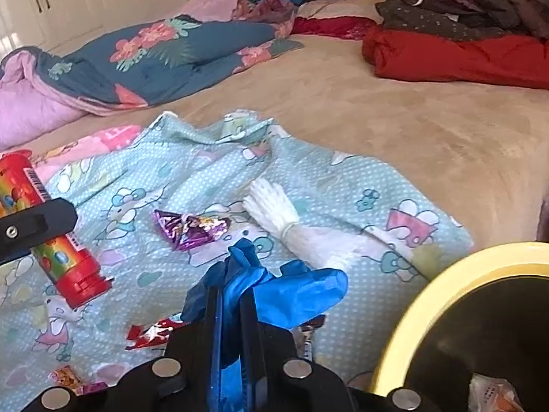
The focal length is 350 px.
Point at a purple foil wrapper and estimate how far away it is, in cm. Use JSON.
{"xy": [190, 228], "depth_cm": 37.9}
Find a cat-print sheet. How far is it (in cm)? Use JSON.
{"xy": [141, 190], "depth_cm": 51.2}
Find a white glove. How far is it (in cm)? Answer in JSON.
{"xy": [291, 225], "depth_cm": 33.5}
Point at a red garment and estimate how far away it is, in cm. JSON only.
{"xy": [469, 60], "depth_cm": 54.5}
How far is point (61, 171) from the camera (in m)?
0.57
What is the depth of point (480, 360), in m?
0.20
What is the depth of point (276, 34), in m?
1.11
